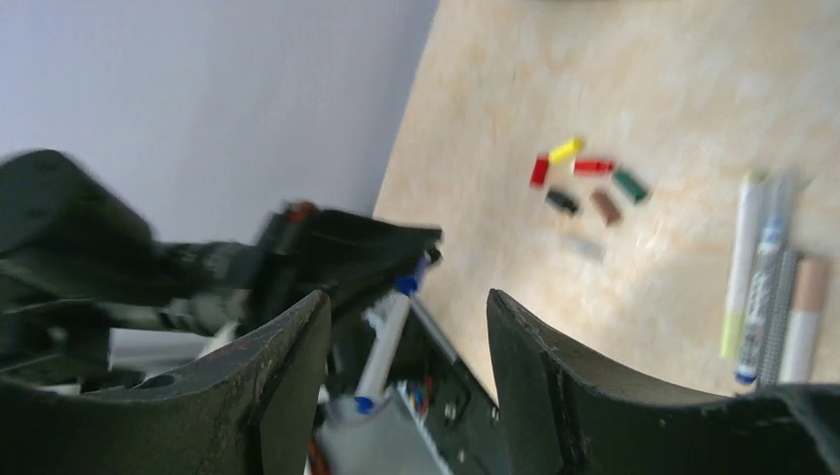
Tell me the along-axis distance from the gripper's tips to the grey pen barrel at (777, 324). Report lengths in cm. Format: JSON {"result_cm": 4.7}
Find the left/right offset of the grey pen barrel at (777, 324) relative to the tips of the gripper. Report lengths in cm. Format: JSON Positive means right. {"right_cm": 22.2}
